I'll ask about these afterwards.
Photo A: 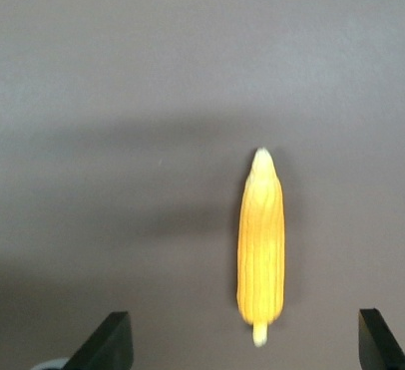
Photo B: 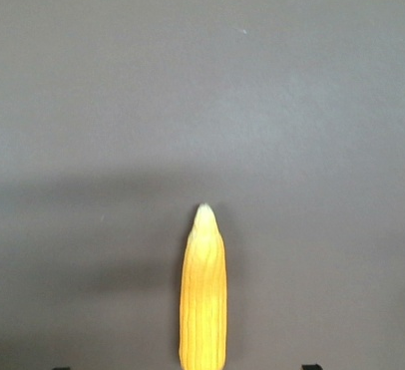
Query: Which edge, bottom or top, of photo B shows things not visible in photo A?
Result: Top.
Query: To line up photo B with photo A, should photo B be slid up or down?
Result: Up.
